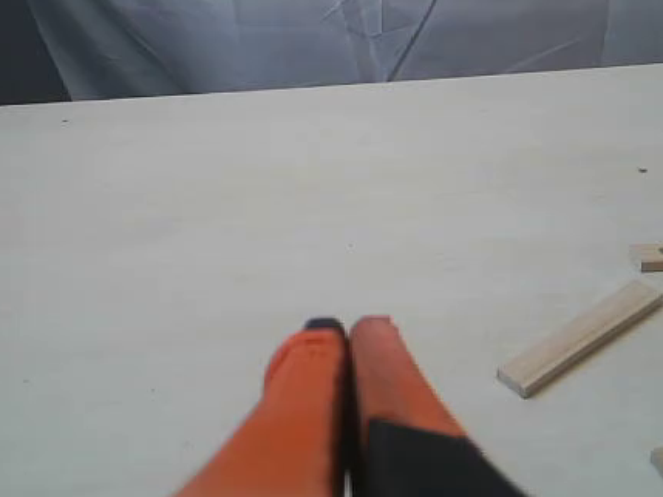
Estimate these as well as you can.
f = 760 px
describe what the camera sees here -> A gripper with orange fingers is over a mostly empty pale tabletop, with a few light wooden pieces on the right and a wrinkled grey sheet behind.
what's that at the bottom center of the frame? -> It's the gripper's orange and black fingers.
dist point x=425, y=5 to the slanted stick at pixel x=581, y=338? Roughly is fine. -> 49 cm
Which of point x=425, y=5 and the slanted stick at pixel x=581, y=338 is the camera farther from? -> point x=425, y=5
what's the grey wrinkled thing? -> It's a sheet hanging behind the work surface, like a tarp or plastic cover.
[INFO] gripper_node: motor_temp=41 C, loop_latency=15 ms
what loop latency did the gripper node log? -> 15 ms
